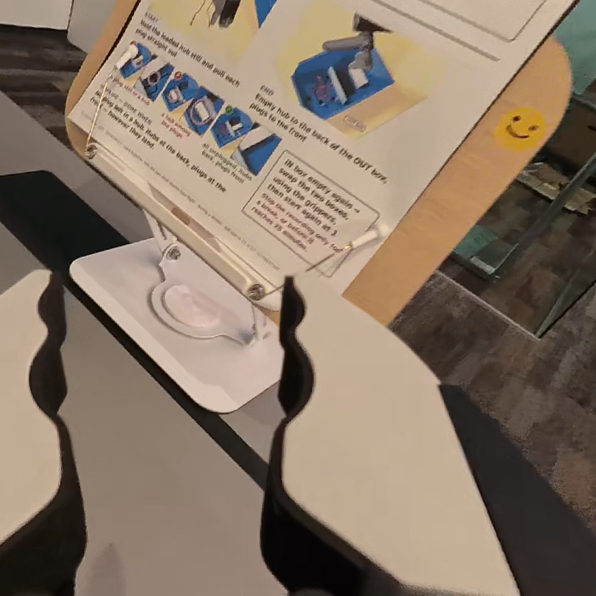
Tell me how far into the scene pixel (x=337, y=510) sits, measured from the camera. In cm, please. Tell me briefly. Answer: The depth of pixel (x=337, y=510) is 7.4 cm.
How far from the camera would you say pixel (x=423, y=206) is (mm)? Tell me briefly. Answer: Seen from the camera, pixel (x=423, y=206) lies at a depth of 373 mm.
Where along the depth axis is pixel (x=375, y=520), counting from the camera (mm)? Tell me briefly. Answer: From where the picture was taken, pixel (x=375, y=520) is about 73 mm away.
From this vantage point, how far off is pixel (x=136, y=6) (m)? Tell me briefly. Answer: The z-distance from the camera to pixel (x=136, y=6) is 0.444 m.
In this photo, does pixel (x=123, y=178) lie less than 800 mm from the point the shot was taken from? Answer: Yes
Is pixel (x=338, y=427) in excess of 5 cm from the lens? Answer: Yes
